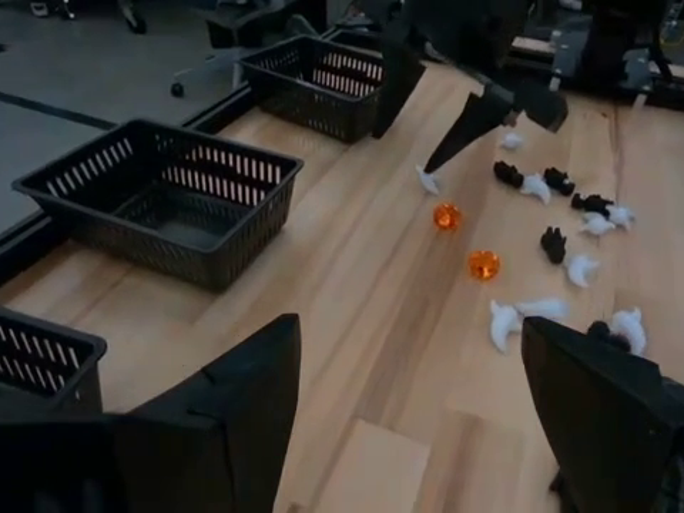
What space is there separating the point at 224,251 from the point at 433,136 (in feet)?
0.941

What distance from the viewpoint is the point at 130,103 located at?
241.8cm

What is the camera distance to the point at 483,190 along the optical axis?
0.407 metres

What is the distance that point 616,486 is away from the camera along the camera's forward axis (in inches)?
2.76

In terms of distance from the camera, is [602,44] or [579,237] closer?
[579,237]

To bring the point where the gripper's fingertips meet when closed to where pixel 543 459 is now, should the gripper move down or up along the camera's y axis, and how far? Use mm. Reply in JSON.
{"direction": "down", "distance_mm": 85}

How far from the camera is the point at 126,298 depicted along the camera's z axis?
12.35 inches

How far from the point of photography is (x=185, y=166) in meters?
0.387

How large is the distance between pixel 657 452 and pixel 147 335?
282 mm

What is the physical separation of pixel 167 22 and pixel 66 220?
3589 mm

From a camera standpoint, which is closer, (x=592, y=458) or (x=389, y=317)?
(x=592, y=458)

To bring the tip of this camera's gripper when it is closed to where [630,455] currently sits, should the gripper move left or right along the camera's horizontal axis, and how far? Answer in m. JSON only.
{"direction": "right", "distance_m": 0.023}

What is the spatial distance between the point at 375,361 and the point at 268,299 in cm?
8.5

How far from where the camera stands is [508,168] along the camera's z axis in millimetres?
417

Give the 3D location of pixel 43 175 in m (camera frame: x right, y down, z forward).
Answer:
(-0.198, -0.054, 0.328)

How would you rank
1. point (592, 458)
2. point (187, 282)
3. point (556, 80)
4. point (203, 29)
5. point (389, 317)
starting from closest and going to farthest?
point (592, 458) → point (389, 317) → point (187, 282) → point (556, 80) → point (203, 29)

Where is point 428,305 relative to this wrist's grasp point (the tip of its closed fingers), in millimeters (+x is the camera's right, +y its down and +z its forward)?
(36, 13, 198)

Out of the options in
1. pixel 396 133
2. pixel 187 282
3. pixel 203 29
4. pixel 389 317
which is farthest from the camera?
pixel 203 29

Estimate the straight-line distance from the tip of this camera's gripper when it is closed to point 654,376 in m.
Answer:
0.047

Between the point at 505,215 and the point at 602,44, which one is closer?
the point at 505,215

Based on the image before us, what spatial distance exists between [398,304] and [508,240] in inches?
4.53

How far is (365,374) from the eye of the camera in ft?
0.878

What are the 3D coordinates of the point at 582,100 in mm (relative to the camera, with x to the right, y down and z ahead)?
(306, -199, 558)

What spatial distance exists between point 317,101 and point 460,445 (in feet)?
1.087

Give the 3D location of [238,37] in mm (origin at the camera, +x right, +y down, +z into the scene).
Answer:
(-527, -1131, 2452)

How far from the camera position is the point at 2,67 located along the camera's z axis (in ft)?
8.883

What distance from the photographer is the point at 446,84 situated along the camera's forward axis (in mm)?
583
